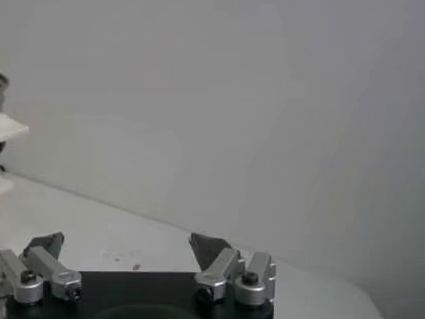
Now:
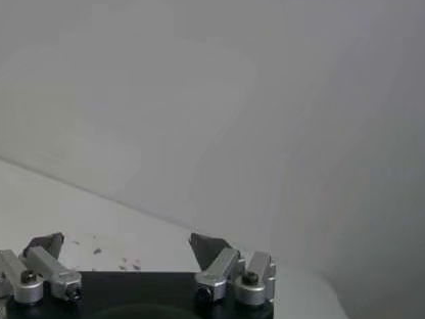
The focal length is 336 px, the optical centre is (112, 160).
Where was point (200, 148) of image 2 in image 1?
[229, 163]
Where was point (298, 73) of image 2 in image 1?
[322, 87]
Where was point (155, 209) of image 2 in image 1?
[187, 223]
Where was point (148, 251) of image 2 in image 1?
[185, 264]
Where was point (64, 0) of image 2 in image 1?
[91, 30]
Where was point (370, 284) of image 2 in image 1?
[408, 290]
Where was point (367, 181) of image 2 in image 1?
[397, 188]
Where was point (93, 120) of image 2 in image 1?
[123, 140]
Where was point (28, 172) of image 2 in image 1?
[61, 192]
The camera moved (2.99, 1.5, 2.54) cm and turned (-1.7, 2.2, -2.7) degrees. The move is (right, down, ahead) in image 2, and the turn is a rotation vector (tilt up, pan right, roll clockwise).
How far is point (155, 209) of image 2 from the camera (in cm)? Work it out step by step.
Match in image 1: (187, 223)
Lens distortion: small
Corrected for the turn = (187, 223) rotated by (1.7, -2.2, 2.7) degrees = (170, 215)
Shift in x = 170 - 155 = 15 px
Pixels from centre = 170 - 112 = 58 px
Depth = (focal length · move right - pixels from centre · move ahead) / shift = (336 · 2.99 - 58 · 2.54) / 15 = (1004.64 - 147.32) / 15 = 857.32 / 15 = 57.2 cm
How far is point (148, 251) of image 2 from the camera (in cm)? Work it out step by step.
Match in image 1: (185, 264)
Lens distortion: small
Corrected for the turn = (185, 264) rotated by (1.7, -2.2, 2.7) degrees = (166, 255)
Shift in x = 166 - 148 = 18 px
Pixels from centre = 166 - 112 = 54 px
Depth = (focal length · move right - pixels from centre · move ahead) / shift = (336 · 2.99 - 54 · 2.54) / 18 = (1004.64 - 137.16) / 18 = 867.48 / 18 = 48.2 cm
